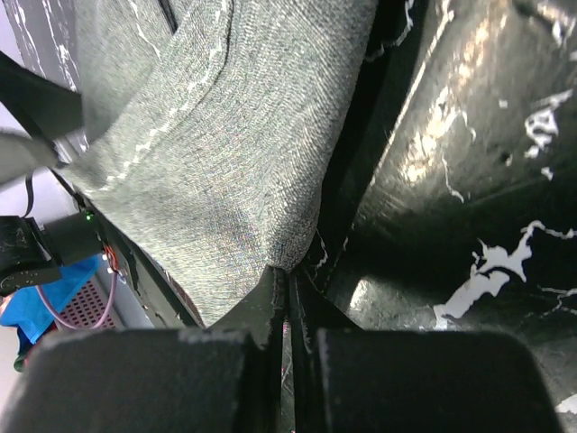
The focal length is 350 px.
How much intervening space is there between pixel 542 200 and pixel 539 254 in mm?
14

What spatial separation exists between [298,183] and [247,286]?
2.70 inches

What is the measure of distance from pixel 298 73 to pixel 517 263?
3.17 inches

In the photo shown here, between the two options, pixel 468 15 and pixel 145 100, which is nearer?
pixel 468 15

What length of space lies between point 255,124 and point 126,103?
122mm

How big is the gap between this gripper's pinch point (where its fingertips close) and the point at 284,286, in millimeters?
38

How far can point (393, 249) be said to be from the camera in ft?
0.384

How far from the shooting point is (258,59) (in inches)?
4.69

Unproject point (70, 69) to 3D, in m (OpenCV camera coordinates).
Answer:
(-0.213, -0.145, 0.336)

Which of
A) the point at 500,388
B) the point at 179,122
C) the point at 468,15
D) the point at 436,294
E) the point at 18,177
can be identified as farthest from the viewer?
the point at 18,177

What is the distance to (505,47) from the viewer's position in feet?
0.241

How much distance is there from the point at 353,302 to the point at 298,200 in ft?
0.171

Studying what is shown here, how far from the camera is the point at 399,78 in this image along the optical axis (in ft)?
0.306

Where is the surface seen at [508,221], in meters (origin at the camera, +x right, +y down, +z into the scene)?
(0.053, 0.000, 0.086)

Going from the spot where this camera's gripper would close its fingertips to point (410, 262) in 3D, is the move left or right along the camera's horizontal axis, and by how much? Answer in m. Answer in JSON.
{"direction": "right", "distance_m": 0.040}

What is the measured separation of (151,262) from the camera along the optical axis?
38.8 cm

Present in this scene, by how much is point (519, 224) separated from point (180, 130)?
14.0cm

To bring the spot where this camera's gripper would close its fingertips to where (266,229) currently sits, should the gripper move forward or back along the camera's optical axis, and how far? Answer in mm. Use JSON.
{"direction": "back", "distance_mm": 19}

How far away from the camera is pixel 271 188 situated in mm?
126

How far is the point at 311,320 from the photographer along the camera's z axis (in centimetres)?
8.3

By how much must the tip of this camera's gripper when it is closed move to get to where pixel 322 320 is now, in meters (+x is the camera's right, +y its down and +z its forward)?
(0.009, 0.004, -0.066)

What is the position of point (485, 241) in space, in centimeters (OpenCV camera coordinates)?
(5.1, 0.6, 9.2)

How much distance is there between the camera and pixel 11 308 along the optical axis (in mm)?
637

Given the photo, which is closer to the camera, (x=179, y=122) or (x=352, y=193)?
(x=352, y=193)

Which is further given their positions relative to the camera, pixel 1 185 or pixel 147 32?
pixel 1 185

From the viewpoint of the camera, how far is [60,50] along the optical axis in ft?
1.099

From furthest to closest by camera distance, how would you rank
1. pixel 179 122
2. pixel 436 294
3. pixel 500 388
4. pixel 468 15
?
1. pixel 179 122
2. pixel 436 294
3. pixel 468 15
4. pixel 500 388
